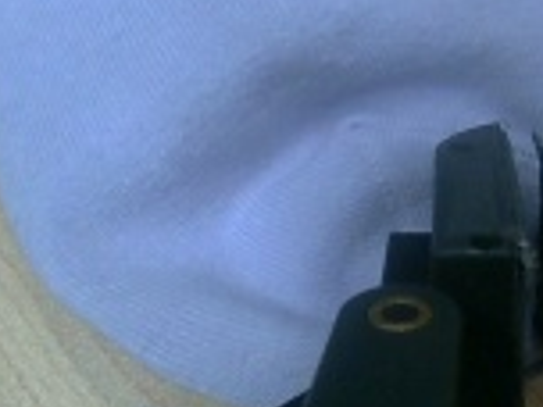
Seen from the camera, pixel (244, 55) lies at a depth of 10 centimeters.
Ranking pixel (362, 237) and pixel (98, 355) by depth, the farther comes out as pixel (98, 355).
Going straight from pixel (37, 305) to pixel (362, 237) covers 6 centimeters.
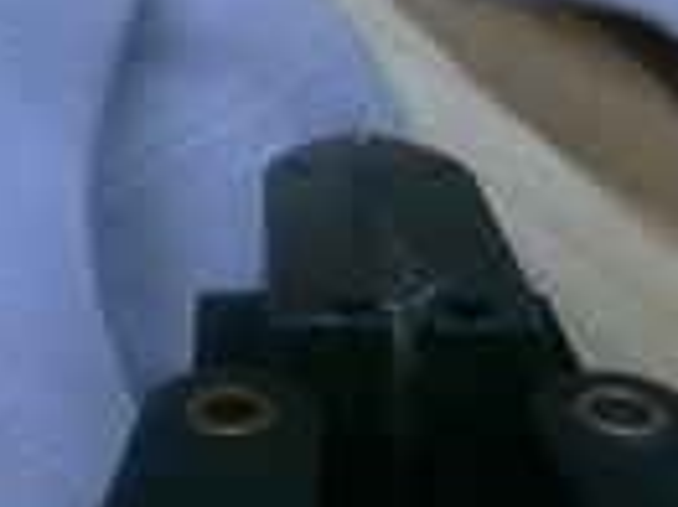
Seen from the camera, pixel (183, 266) lies at a depth of 9 centimeters.
Ranking pixel (426, 344) and pixel (504, 75) by depth, the farther comes out as pixel (504, 75).
Going straight from pixel (339, 28) to pixel (504, 75) covers 2 centimeters.
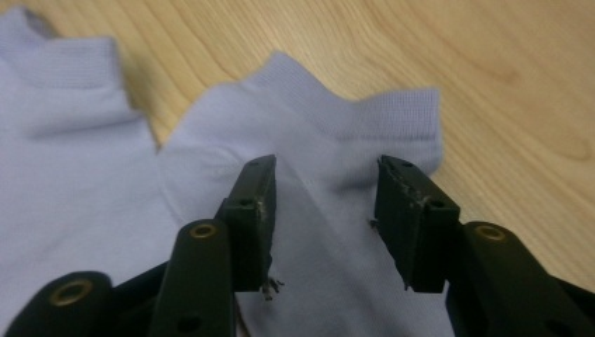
Seen from the camera, pixel (24, 216) lies at a depth of 11 centimeters.
Ranking pixel (420, 108) and pixel (225, 79) by depth, the farther comes out as pixel (225, 79).
Going straight from pixel (420, 108) to pixel (118, 106) covers 10 centimeters.
